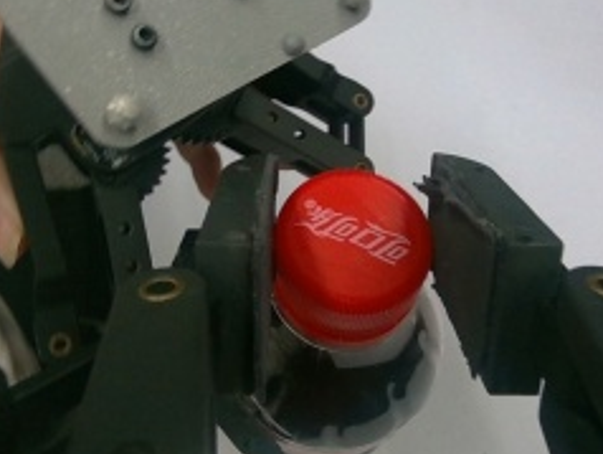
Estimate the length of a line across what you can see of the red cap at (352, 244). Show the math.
True size ≈ 3.6 cm
Edge pixels: (352, 171), (352, 343)
Size in pixels = 343 - 171 = 172 px
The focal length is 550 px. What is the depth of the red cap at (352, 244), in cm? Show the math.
Depth = focal length × true size / size in pixels = 550 × 3.6 / 172 = 11.5 cm
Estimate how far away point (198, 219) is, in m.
0.323
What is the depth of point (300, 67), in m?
0.167
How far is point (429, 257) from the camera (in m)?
0.113
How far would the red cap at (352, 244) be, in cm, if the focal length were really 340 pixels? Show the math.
Depth = focal length × true size / size in pixels = 340 × 3.6 / 172 = 7.1 cm
